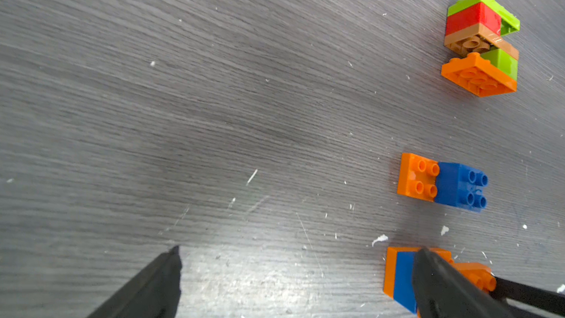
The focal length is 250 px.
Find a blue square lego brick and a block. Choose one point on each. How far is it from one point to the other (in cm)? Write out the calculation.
Blue square lego brick: pixel (462, 183), depth ≈ 19.5 cm
Block: pixel (419, 168), depth ≈ 19.9 cm
Offset in the image plane ≈ 3.2 cm
Depth offset = 19.9 − 19.5 = 0.4 cm
Distance = √(offset in the image plane² + depth offset²) = √(3.2² + 0.4²) = 3.2 cm
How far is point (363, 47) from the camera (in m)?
0.199
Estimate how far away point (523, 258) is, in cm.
27.7
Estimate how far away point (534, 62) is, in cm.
31.9
